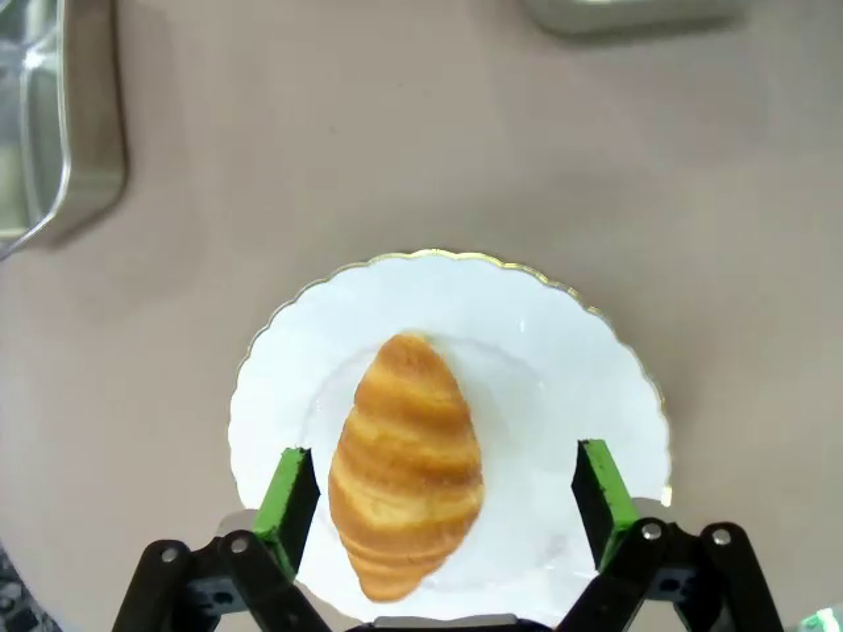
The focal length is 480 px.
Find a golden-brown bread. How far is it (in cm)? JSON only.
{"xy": [405, 479], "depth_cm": 18.5}
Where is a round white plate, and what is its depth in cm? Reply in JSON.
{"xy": [545, 374], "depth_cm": 19.9}
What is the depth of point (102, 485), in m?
0.293
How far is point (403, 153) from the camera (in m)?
0.203
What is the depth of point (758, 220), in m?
0.176
